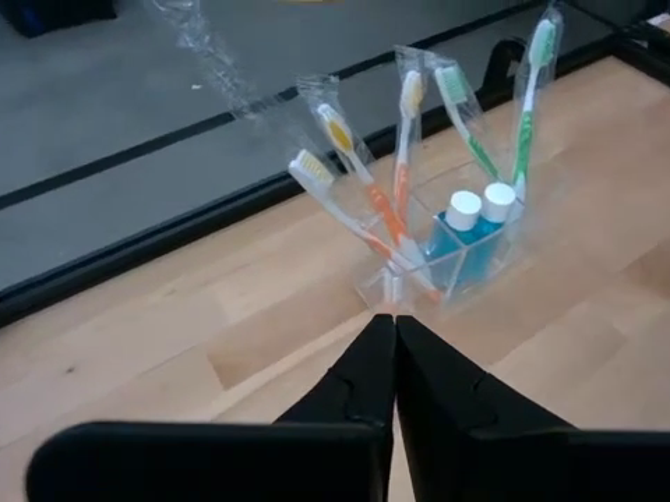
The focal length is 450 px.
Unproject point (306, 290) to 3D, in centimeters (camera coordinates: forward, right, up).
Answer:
(39.1, -2.4, -3.4)

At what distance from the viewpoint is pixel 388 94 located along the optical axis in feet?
6.65

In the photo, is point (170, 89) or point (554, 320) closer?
point (554, 320)

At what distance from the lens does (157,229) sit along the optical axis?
0.41 metres

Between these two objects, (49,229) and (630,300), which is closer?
(630,300)

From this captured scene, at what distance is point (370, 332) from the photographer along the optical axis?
3.65 inches

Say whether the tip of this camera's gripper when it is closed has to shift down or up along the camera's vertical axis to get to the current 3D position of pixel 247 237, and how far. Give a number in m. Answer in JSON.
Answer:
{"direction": "up", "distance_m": 0.033}

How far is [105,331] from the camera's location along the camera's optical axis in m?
0.37

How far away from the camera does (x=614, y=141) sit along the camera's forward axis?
1.677ft

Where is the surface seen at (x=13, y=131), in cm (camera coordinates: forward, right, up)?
(187.1, -131.1, 48.7)

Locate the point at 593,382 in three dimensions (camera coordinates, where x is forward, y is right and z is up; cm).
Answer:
(33.9, 20.0, -10.2)

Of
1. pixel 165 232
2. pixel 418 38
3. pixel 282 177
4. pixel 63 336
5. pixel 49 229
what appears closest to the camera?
pixel 63 336

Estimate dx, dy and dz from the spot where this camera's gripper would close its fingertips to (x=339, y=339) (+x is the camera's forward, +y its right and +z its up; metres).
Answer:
(0.254, -0.009, -0.051)

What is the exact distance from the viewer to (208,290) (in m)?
0.39

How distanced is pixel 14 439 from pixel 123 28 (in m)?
2.58

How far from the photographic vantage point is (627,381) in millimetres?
339

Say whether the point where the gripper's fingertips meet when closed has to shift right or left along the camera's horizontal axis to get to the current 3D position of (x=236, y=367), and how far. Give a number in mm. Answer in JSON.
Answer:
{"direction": "left", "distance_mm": 89}

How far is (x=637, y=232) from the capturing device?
0.43 metres

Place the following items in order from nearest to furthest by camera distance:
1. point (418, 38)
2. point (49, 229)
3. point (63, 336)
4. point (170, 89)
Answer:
point (63, 336)
point (49, 229)
point (170, 89)
point (418, 38)

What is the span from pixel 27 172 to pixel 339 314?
71.26 inches

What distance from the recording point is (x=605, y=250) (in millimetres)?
417

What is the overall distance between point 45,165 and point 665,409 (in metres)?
2.01

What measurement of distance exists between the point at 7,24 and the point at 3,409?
9.348ft

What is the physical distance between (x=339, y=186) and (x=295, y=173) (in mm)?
40

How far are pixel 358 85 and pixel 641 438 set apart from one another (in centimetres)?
218.1

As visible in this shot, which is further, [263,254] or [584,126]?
[584,126]

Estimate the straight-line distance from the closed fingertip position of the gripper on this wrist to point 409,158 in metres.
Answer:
0.25
